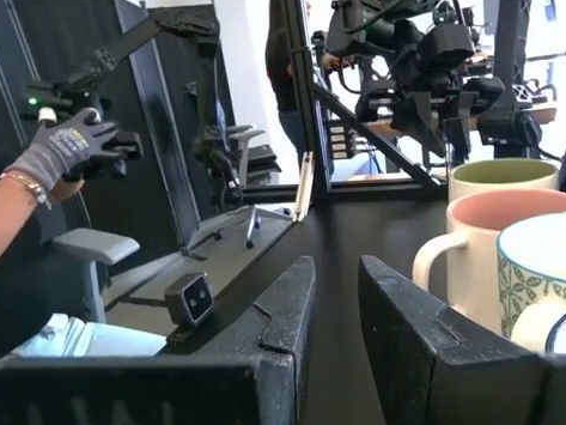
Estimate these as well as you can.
Please compare the point at (164, 182) and the point at (49, 38) and say which is nearer to the camera. The point at (49, 38).
Please compare the point at (235, 73) and the point at (182, 291) and say which is nearer to the camera. The point at (182, 291).
Please compare the point at (302, 285) and the point at (7, 135) and say which is nearer to the camera. The point at (302, 285).
